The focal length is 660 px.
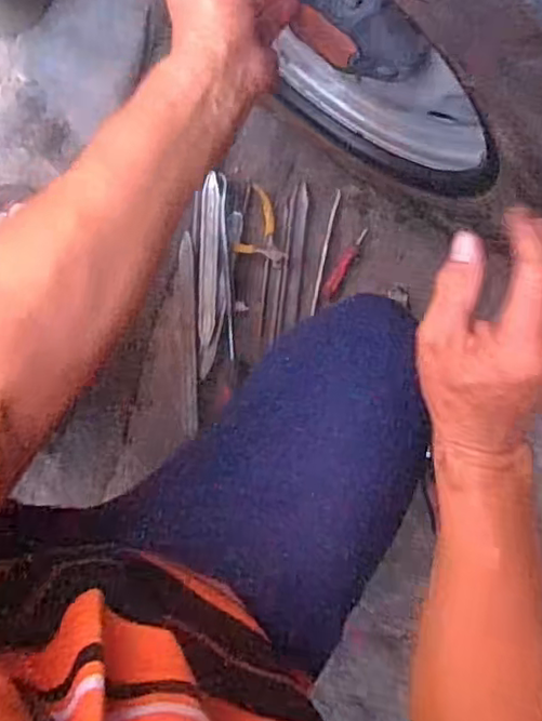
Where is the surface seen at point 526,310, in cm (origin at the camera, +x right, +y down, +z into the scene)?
(12.5, -2.6, 32.6)

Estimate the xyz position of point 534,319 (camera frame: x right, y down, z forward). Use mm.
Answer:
(128, -22, 324)

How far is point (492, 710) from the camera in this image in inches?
14.97

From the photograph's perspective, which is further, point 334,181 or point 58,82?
point 334,181

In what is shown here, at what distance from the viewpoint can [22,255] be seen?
0.298m

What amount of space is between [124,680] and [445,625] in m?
0.182

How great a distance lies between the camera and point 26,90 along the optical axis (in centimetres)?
60.1

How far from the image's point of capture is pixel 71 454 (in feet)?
2.354

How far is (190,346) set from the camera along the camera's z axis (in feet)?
2.467

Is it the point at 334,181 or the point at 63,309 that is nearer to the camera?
the point at 63,309

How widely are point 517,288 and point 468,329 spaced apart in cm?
3.5

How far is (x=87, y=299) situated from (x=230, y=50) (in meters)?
0.158

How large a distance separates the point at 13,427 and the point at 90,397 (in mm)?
430

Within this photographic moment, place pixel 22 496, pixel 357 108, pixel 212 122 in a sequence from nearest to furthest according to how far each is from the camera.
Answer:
pixel 212 122
pixel 357 108
pixel 22 496

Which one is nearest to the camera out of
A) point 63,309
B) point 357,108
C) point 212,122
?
point 63,309

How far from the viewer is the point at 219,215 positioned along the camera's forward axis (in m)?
0.705

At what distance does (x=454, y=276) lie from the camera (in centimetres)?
34.7

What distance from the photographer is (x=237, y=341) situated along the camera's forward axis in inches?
29.70

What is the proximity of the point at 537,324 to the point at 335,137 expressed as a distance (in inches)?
13.97

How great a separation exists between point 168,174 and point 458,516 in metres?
0.243

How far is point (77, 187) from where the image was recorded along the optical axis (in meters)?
0.311

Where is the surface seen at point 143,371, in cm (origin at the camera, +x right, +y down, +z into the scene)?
(-14.1, 0.7, 74.4)
